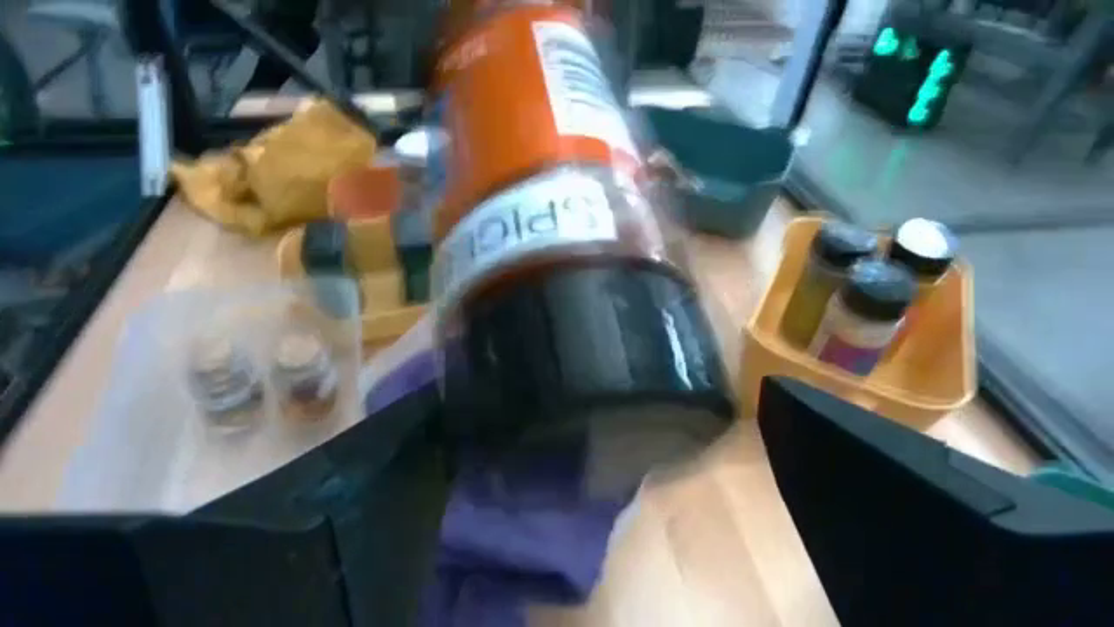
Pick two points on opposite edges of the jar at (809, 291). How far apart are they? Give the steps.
Real size ≈ 10.3 cm
Endpoints: (782, 330), (855, 228)
Apparent size = √((855 - 782)² + (330 - 228)²) = 125 px
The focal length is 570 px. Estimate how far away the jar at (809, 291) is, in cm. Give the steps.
Distance = focal length · real size / apparent size = 570 · 10.3 / 125 = 47.0 cm
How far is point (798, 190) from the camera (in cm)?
67.9
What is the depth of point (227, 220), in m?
0.578
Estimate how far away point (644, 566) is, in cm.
33.8
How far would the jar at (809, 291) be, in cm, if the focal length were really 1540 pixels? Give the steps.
Distance = focal length · real size / apparent size = 1540 · 10.3 / 125 = 126.9 cm
